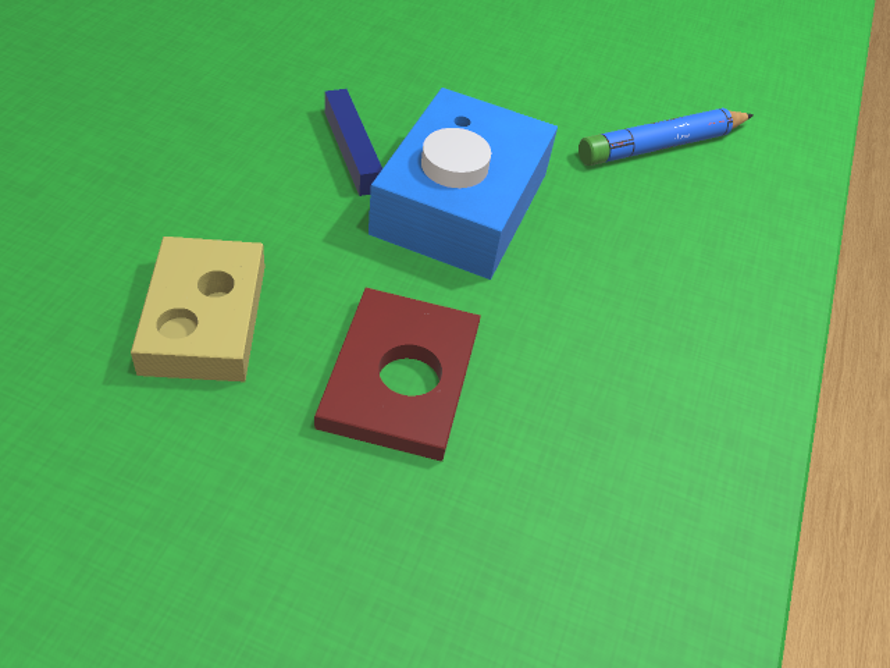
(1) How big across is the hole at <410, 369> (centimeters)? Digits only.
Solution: 2.5
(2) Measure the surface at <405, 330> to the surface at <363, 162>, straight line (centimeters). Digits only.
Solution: 10.1
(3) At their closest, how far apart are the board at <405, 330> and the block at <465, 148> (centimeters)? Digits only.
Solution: 3.0
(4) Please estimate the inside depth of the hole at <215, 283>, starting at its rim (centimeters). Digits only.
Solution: 1.4
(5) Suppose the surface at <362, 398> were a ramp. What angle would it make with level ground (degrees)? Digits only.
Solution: 0
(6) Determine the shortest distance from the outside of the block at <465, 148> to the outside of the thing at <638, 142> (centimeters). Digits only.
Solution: 2.3
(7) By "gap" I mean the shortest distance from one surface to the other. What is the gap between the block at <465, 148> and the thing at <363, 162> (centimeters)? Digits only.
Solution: 0.6
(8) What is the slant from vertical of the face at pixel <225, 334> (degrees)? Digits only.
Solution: 90
